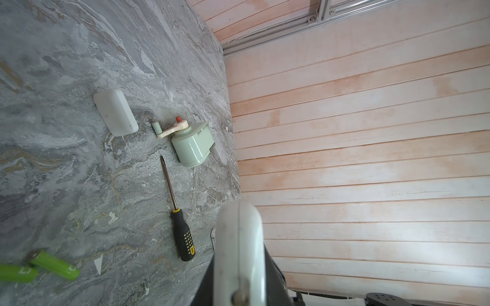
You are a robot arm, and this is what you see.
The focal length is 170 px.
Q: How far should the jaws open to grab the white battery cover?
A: 0.039 m
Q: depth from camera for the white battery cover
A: 0.213 m
